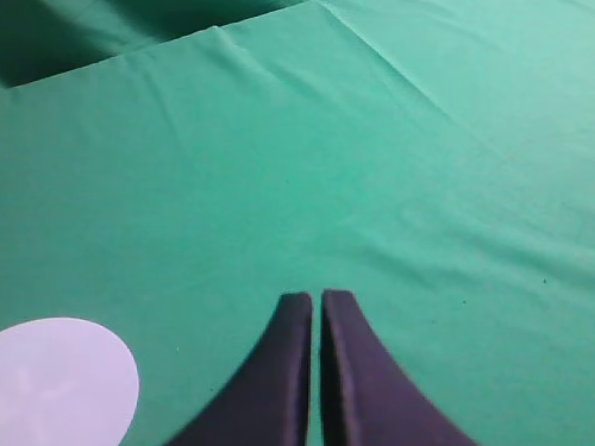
What's the distance to the white round plate located at (32,402) from the camera position, in m? Answer in JSON.
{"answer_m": 0.352}
From this vantage point, how far off is point (264,381), in m? Answer in JSON.
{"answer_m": 0.085}
Seen from the camera, which is farther off, point (288,281) or point (288,132)? Answer in JSON.
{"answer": "point (288,132)"}
Is it more than 0.3 m from the camera to point (359,117)? Answer in JSON.
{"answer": true}
